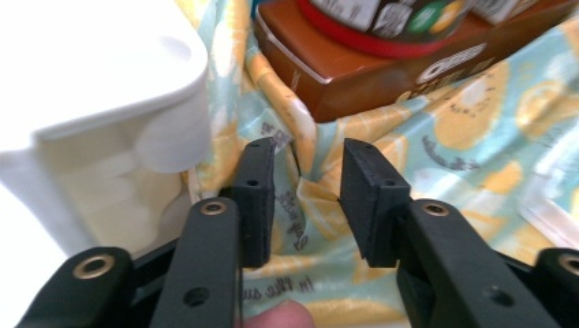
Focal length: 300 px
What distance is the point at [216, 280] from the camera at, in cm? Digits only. 5.3
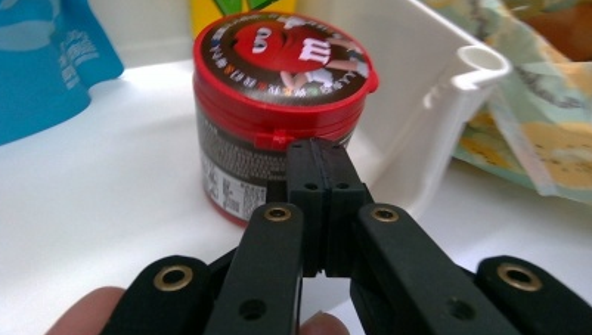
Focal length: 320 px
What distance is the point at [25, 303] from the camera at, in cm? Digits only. 11.6
